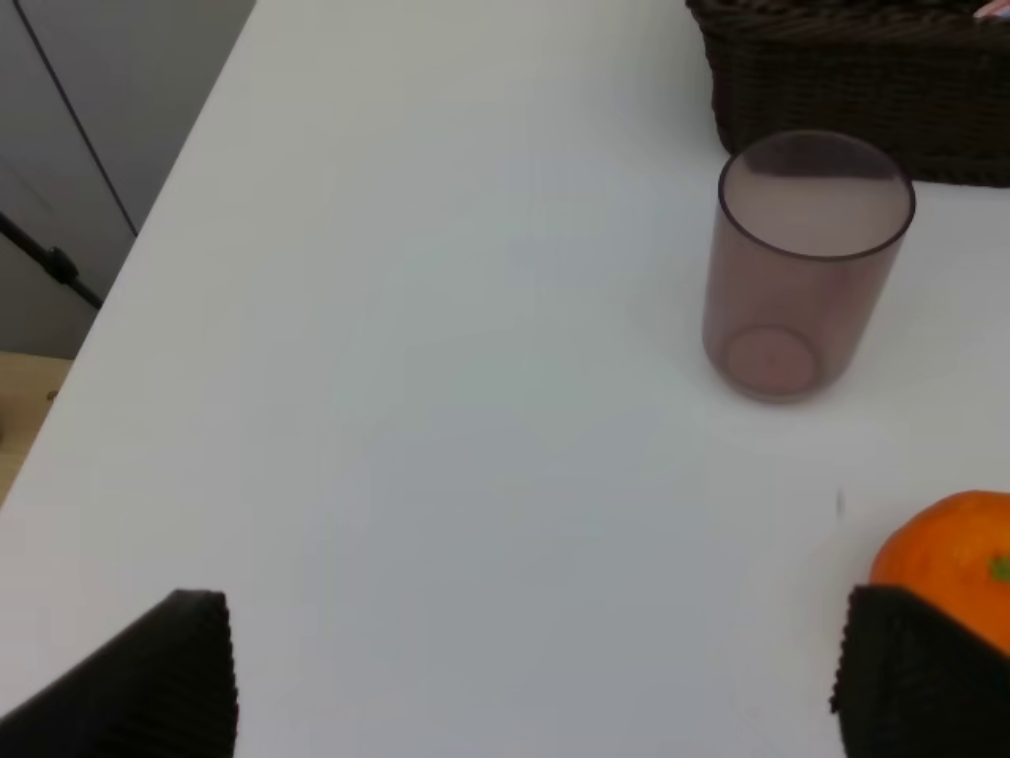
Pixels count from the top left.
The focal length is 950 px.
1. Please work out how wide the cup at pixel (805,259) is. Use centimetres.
Approx. 6.9 centimetres.
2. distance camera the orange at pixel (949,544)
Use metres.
Approx. 0.322 metres.
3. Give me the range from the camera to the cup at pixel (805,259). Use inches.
Approx. 13.3 inches.
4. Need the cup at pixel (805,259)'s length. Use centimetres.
Approx. 11.2 centimetres.
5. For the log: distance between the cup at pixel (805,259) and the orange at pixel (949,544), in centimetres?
Approx. 10.7 centimetres.
